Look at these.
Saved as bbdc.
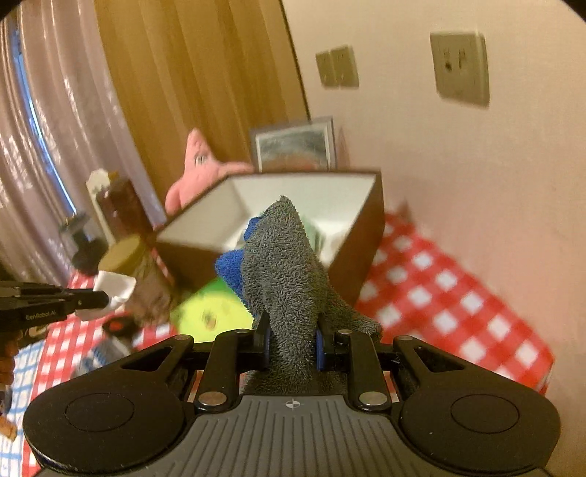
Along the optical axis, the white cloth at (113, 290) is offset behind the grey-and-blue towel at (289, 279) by 123 millimetres.
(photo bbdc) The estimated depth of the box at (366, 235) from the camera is 371 millimetres.
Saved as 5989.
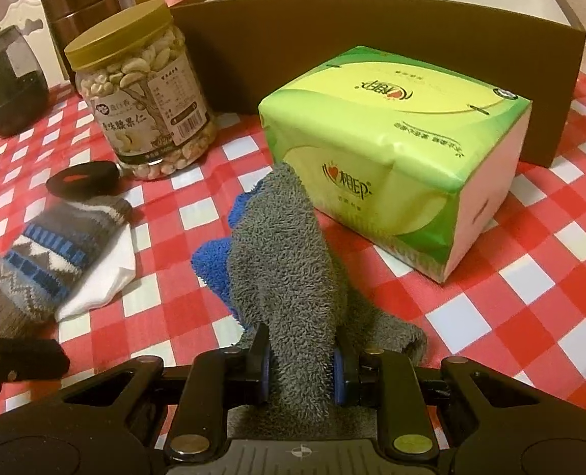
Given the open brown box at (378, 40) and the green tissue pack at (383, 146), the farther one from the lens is the open brown box.
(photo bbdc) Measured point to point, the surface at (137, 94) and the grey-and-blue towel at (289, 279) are 735 millimetres apart.
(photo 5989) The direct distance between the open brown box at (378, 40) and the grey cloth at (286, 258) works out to 192 millimetres.
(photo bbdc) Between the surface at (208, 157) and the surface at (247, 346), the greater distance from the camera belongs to the surface at (208, 157).
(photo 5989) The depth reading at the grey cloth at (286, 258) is 131 millimetres.
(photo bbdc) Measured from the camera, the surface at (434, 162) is 354 millimetres away.
